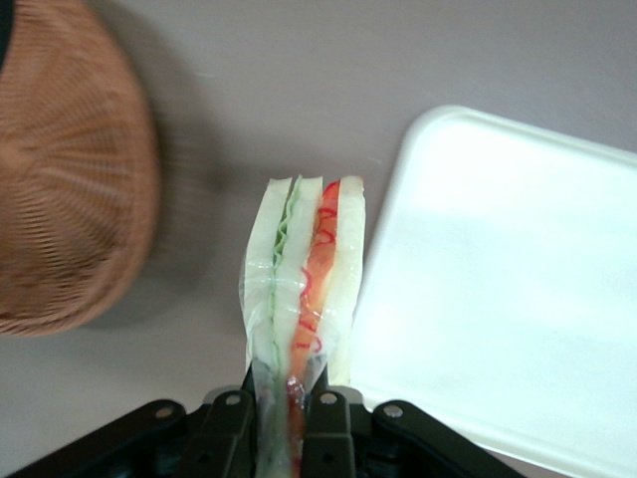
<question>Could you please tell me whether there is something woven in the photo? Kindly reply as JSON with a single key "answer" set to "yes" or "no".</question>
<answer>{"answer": "yes"}</answer>
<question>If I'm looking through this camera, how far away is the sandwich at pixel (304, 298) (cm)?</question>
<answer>13.5 centimeters</answer>
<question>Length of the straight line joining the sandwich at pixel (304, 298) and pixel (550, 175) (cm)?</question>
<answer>23.9 centimeters</answer>
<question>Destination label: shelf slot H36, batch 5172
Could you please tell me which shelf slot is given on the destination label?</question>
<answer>Shelf slot H36.</answer>
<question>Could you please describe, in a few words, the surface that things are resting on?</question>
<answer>A plain, smooth grey surface.</answer>
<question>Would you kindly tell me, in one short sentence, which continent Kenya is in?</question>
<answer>Kenya is in Africa.</answer>
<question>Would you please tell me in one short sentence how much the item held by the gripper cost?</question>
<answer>I'm sorry, but I can't tell its price from the photo.</answer>
